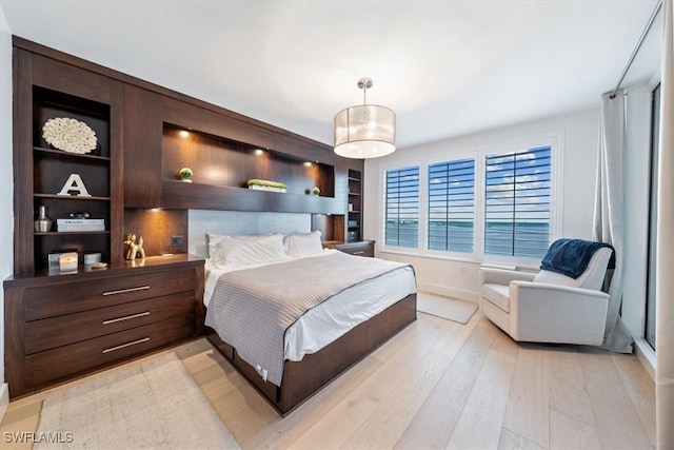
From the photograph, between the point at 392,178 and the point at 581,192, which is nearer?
the point at 581,192

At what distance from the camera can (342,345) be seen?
2023 mm

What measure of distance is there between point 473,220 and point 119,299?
441cm

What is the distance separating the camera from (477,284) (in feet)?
12.4

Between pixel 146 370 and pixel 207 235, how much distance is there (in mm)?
1558

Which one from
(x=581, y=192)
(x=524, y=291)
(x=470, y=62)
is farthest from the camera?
(x=581, y=192)

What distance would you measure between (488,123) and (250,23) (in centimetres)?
318

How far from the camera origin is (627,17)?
63.5 inches

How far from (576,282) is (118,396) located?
159 inches

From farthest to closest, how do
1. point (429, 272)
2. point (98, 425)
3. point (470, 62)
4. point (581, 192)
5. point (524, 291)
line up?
point (429, 272) > point (581, 192) > point (524, 291) > point (470, 62) > point (98, 425)

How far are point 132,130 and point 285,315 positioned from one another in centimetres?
235

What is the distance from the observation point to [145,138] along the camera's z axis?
2471mm

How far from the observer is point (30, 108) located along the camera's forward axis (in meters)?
1.91

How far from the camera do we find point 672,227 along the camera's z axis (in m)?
1.14

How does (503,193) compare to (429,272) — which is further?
(429,272)

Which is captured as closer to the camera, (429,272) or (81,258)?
(81,258)

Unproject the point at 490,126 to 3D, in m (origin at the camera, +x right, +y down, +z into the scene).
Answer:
(2.18, -1.39, 3.53)

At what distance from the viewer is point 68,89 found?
6.77 ft

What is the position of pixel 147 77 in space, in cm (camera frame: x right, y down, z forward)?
(-181, -141, 237)

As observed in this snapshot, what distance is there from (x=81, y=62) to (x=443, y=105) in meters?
3.48

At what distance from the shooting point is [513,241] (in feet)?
11.6

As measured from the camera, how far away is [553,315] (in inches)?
93.6

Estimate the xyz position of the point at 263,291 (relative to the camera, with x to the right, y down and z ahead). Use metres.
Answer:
(-0.57, 0.51, 1.92)
